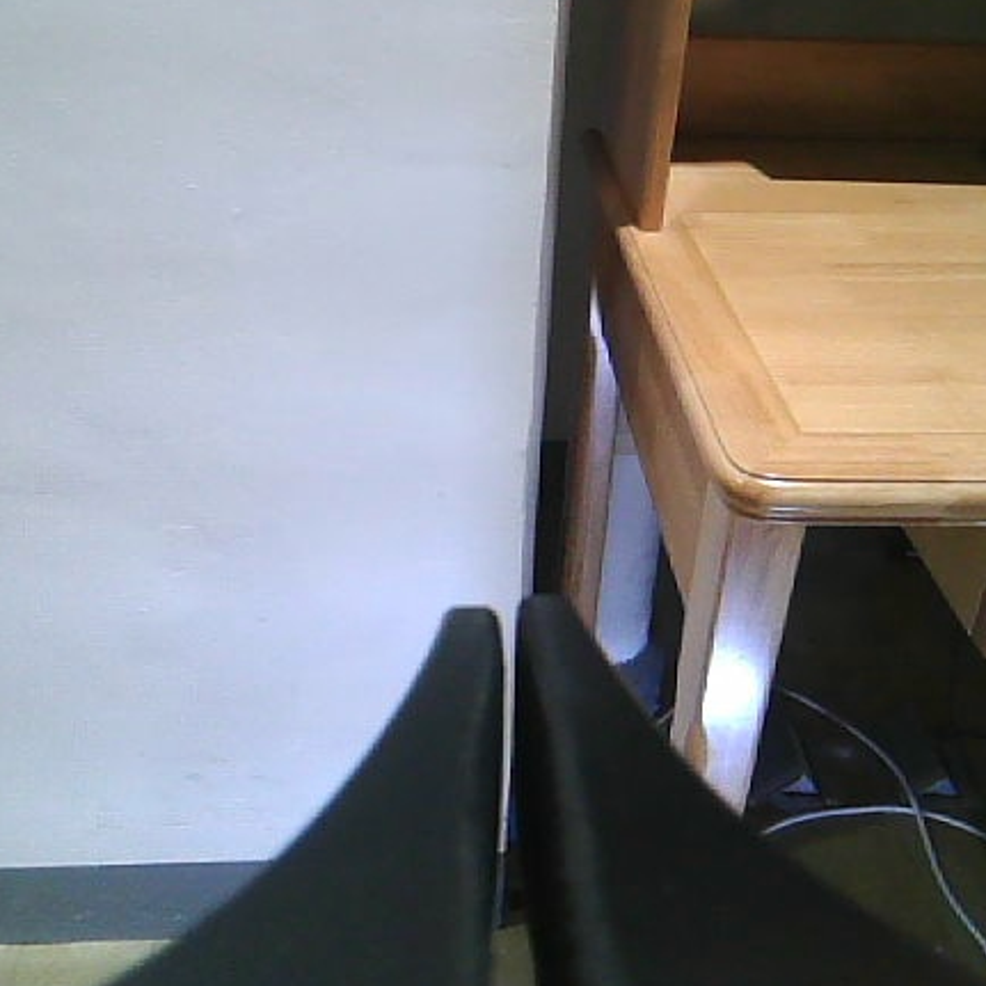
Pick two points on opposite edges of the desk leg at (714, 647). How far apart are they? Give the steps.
True size ≈ 5.0 cm
Endpoints: (682, 640), (774, 660)
Apparent size = √((774 − 682)² + (660 − 640)²) = 94 px
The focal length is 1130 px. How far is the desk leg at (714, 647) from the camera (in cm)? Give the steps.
Depth = focal length × true size ÷ apparent size = 1130 × 5.0 ÷ 94 = 60.1 cm
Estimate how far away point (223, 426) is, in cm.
80.0
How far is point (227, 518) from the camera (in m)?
0.837
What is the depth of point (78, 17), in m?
0.659
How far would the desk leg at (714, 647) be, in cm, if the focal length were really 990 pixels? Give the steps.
Depth = focal length × true size ÷ apparent size = 990 × 5.0 ÷ 94 = 52.7 cm
